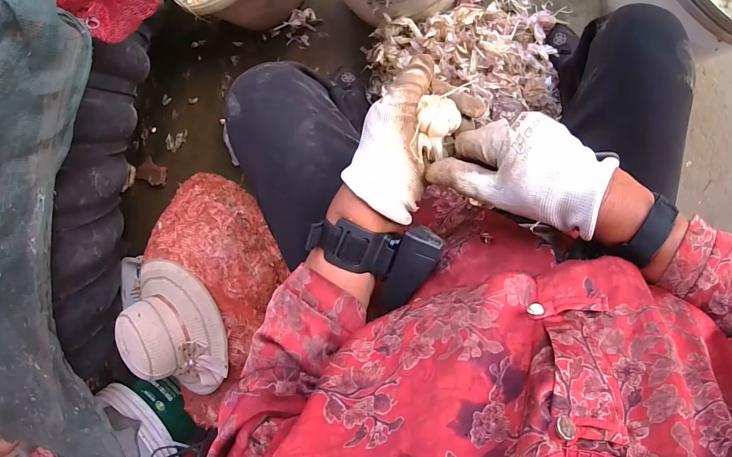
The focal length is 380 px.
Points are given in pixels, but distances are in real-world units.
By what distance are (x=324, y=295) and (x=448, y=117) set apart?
6.70 inches

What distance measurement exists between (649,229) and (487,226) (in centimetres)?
15.2

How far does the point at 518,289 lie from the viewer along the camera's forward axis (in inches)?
8.91

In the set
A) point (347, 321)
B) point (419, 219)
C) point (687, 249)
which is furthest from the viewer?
point (419, 219)

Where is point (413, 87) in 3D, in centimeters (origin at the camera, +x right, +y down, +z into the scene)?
(3.5, -11.2, 28.0)

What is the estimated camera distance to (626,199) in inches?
8.46

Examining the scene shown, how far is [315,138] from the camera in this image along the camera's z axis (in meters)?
0.38

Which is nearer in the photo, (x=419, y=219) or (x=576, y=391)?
(x=576, y=391)

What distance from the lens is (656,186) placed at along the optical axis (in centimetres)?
27.5

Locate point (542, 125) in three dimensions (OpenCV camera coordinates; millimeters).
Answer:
(129, -78, 249)

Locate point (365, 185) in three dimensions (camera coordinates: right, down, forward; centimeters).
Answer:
(-0.1, -3.2, 27.8)

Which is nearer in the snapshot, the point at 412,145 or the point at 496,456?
the point at 496,456

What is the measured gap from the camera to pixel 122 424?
27.16 inches

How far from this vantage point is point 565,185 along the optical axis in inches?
9.17

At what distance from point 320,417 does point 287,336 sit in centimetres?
9.9

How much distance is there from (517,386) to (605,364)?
5.0cm

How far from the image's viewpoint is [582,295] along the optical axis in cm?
20.5

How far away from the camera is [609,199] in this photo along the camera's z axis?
219 millimetres

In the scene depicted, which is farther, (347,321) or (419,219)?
(419,219)

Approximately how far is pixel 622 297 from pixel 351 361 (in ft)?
0.60

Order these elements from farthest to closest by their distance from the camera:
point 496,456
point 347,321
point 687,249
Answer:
point 347,321, point 687,249, point 496,456

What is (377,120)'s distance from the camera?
279 millimetres

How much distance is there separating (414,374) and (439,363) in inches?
0.63
